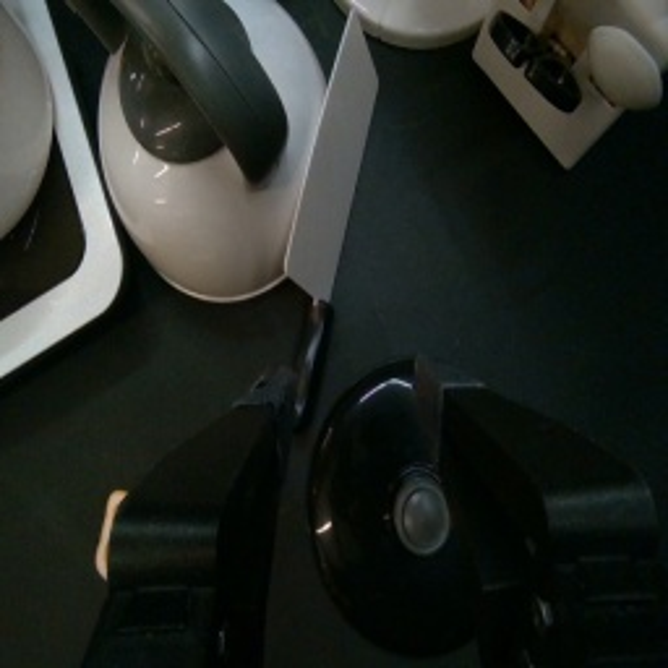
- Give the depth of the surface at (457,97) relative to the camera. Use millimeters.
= 231
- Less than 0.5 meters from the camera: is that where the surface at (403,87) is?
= Yes
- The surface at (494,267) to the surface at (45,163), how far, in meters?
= 0.238
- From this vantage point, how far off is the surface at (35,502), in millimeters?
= 219
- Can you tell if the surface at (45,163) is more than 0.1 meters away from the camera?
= Yes
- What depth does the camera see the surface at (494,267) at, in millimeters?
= 221
